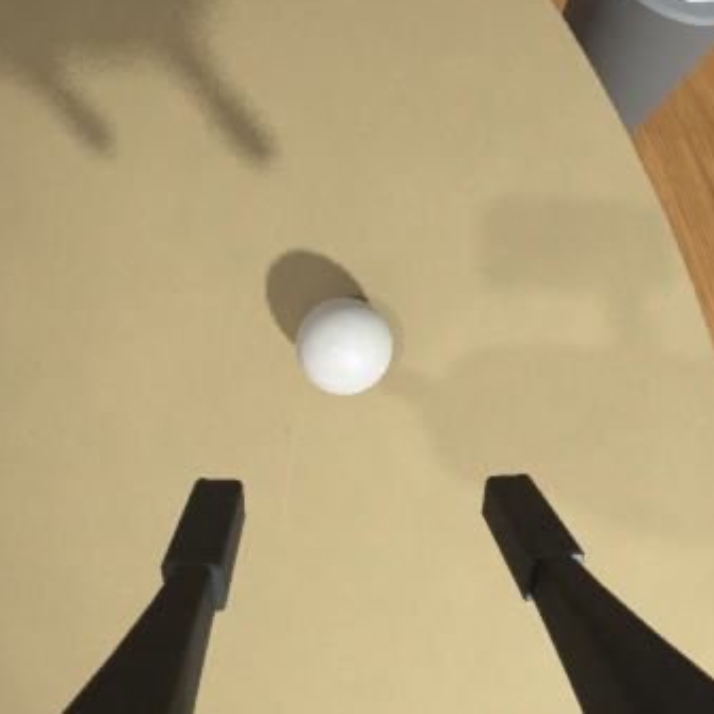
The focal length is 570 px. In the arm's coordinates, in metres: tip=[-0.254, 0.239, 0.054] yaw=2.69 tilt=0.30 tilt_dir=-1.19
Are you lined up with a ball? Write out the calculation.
Ball: pixel (343, 345)
Going straight down, the gripper lands at: (409, 405)
Error right in the image ~ -0.023 m
Error up in the image ~ 0.029 m
Image right, in the arm's axes = (cos(yaw), sin(yaw)) = (cos(2.69), sin(2.69)) = (-0.900, 0.436)
Image up, in the arm's axes = (-sin(yaw), cos(yaw)) = (-0.436, -0.900)
Move = error right * image right + error up * image up = -0.023 * (-0.900, 0.436) + 0.029 * (-0.436, -0.900) = (0.008, -0.036) m
New position = tip + move = (-0.254, 0.239) + (0.008, -0.036) = (-0.246, 0.203) m
Distance to move = sqrt(0.008**2 + (-0.036)**2) = 0.037 m
Lined up (within 0.02 m)? 0.037 >= 0.02, so no
